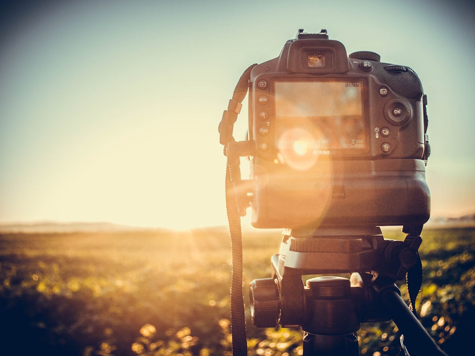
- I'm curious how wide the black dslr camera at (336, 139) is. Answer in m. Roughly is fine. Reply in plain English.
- 0.14 m
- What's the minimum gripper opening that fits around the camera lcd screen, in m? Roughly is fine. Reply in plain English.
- 0.06 m wide.
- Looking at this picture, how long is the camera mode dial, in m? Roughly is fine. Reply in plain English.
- Estimated 0.02 m.
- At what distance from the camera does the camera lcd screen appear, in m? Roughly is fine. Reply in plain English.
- It's roughly 0.33 m from the lens.
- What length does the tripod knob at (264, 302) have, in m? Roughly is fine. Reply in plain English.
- 0.03 m.
